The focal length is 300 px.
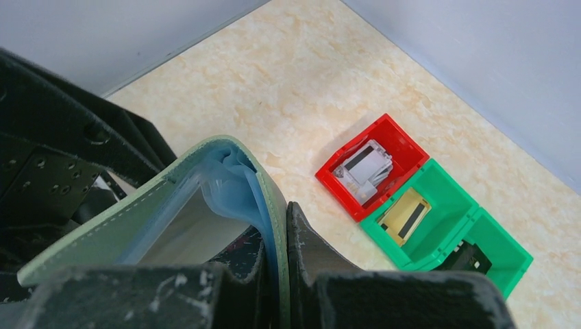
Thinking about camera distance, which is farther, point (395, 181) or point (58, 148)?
point (395, 181)

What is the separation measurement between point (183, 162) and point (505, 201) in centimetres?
72.7

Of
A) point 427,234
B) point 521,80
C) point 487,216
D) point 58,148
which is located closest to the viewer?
point 58,148

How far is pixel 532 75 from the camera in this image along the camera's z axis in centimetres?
59.9

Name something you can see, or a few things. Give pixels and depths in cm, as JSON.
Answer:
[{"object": "gold card", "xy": [405, 214], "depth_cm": 57.2}, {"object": "red bin", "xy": [396, 125], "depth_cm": 56.9}]

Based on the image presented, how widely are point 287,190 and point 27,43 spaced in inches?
19.60

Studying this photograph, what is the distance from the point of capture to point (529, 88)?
0.62m

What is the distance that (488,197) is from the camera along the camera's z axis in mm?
630

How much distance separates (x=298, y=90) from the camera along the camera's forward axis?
66.5 centimetres

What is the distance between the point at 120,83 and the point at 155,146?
567 mm

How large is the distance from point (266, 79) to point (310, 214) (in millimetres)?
318

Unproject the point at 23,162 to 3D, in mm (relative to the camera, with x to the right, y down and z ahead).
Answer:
(-113, -2, 124)

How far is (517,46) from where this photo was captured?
0.59m

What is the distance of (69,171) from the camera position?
0.15 m

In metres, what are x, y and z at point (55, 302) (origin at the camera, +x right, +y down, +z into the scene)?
(-0.025, 0.014, 0.031)

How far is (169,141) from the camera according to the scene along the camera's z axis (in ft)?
1.89

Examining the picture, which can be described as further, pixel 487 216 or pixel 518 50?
pixel 518 50

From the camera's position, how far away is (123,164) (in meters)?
0.13
